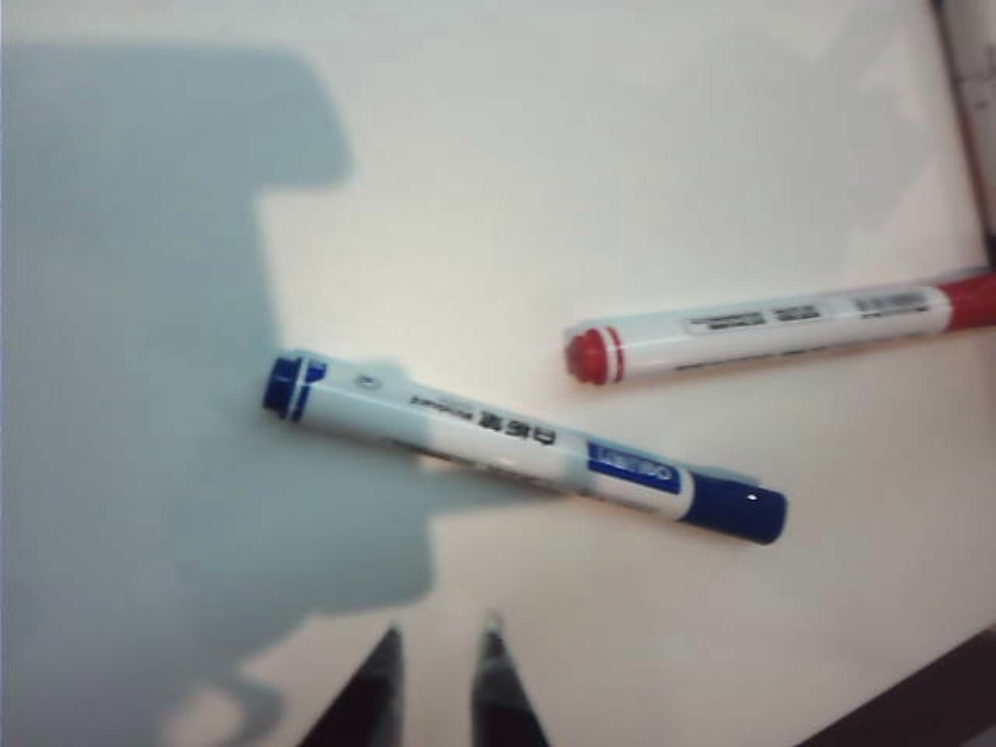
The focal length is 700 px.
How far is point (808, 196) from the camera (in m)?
0.205
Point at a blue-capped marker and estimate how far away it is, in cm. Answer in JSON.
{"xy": [319, 392], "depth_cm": 16.0}
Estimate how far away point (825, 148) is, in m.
0.204
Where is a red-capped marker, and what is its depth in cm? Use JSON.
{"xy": [617, 349], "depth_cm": 17.9}
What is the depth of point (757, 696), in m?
0.224
